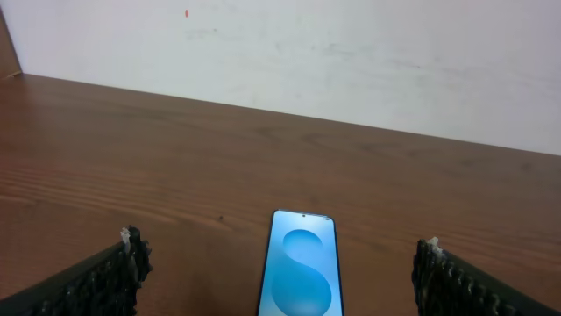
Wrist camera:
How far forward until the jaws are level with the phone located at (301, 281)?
The phone located at (301, 281) is 11.8 cm ahead.

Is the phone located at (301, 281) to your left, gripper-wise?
no

